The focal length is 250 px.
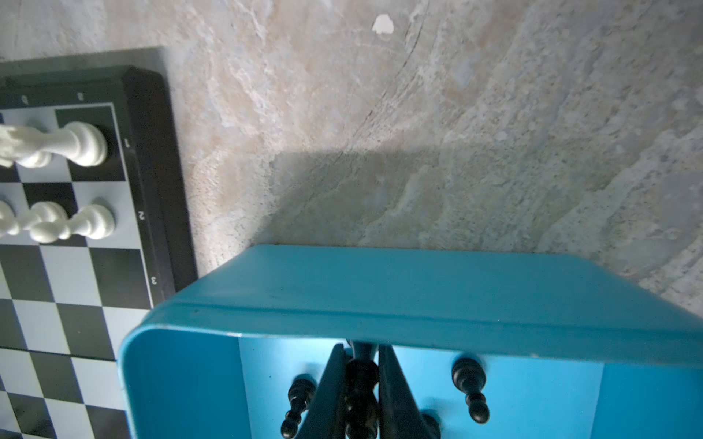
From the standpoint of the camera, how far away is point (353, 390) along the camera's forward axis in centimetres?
8.0

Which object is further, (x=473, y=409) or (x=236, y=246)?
(x=236, y=246)

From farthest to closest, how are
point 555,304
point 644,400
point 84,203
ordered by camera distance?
point 84,203
point 644,400
point 555,304

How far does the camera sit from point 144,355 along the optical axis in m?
0.084

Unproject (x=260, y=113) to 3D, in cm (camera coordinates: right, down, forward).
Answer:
(-4.8, -4.6, 11.8)

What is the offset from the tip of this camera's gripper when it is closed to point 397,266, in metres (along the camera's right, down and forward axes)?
(0.016, -0.031, 0.006)

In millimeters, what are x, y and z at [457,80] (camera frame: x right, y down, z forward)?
(40, -53, 103)

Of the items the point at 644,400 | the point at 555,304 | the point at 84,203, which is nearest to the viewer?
the point at 555,304

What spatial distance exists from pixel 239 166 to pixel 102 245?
3.16 inches

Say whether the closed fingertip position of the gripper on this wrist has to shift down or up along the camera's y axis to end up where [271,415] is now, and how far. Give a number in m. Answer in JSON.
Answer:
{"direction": "down", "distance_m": 0.062}

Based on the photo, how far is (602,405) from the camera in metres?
0.115

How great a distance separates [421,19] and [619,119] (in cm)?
8.6

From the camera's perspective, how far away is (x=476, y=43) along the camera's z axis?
9.9 cm

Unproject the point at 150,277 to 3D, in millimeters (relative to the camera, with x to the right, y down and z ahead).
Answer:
(-107, 29, 126)

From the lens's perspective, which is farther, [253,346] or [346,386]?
[253,346]

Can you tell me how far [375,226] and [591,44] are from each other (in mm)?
107

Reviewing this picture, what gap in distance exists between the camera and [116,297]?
131 millimetres

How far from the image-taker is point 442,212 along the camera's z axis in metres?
0.114

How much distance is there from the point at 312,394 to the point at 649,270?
0.168 m

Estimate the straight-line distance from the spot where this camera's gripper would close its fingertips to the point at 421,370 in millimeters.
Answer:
52

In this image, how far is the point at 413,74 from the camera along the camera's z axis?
0.105m

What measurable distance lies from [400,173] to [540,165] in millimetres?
58

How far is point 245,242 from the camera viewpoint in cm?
13.2

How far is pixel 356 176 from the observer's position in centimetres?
11.7

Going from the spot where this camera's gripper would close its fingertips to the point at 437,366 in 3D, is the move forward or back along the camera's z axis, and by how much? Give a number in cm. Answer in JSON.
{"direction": "forward", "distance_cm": 3.2}

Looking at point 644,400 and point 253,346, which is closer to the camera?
point 644,400

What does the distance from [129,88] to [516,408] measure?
0.229 metres
